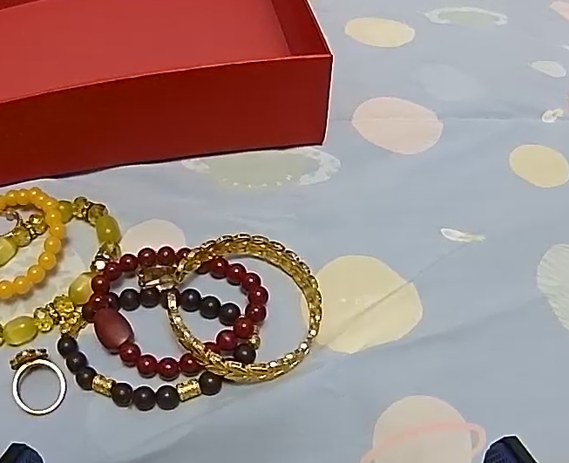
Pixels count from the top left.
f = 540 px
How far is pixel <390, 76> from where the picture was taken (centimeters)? Approx. 31.3 cm.
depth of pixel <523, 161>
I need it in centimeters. Approx. 26.6 cm.
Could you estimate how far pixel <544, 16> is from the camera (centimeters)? Approx. 40.0 cm.
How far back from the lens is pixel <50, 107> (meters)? Approx. 0.221 m.
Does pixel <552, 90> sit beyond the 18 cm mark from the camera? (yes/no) Yes.
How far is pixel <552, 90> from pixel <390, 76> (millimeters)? Approx. 112 mm.
